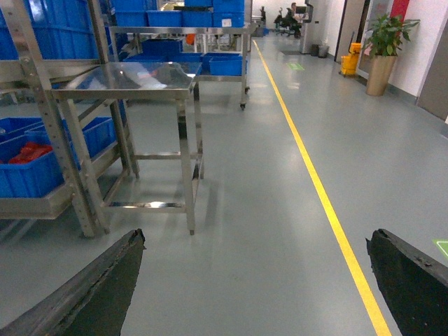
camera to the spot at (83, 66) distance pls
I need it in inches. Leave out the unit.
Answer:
55.2
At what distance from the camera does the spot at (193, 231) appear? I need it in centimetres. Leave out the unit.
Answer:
151.0
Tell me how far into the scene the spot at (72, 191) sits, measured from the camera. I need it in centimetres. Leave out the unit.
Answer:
131.3
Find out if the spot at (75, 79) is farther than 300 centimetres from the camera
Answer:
no
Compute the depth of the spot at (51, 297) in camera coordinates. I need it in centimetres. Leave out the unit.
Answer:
6.7
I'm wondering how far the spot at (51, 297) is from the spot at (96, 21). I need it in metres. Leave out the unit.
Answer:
1.796
